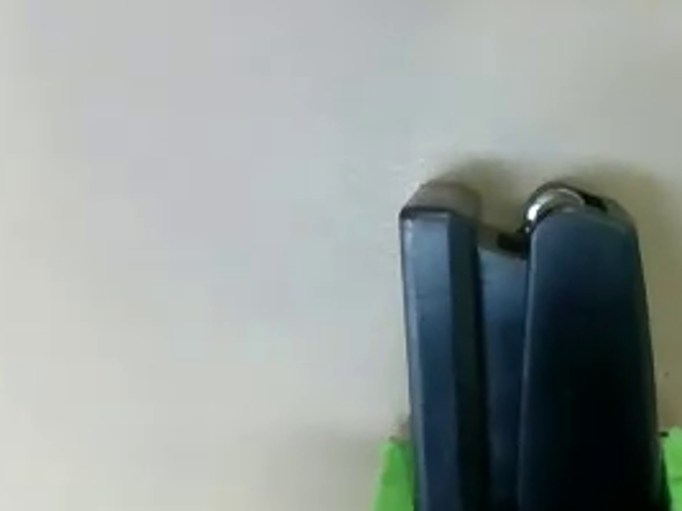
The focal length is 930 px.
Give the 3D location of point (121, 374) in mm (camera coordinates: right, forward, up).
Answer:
(-44, 177, -23)

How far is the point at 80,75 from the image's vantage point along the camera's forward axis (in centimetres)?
16.7

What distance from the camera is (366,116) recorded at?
154mm

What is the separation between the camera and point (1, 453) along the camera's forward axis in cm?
18.9

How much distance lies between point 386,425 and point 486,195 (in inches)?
1.79

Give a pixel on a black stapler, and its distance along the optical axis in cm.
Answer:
(560, 369), 12.4 cm

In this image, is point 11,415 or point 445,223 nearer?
point 445,223

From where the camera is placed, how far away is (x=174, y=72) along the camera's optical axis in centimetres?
16.2

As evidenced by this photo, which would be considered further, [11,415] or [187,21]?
[11,415]

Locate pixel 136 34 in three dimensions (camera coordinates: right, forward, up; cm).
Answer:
(-3.8, 16.3, 4.0)

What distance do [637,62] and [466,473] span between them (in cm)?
7.1

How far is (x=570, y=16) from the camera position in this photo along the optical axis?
0.466 feet

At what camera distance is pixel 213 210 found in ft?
0.540

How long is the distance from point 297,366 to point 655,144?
7.4 cm

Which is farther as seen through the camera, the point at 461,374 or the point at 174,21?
the point at 174,21

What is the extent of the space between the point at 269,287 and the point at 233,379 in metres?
0.020

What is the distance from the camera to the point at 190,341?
0.171 metres

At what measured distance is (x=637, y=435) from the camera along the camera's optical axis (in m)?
0.124
